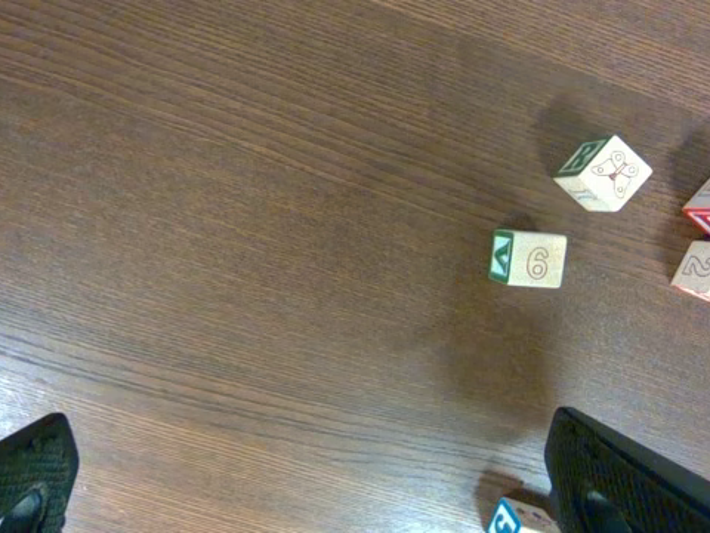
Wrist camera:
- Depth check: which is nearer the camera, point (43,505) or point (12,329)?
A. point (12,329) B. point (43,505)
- B
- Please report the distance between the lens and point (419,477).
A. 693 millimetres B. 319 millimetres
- B
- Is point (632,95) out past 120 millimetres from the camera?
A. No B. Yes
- B
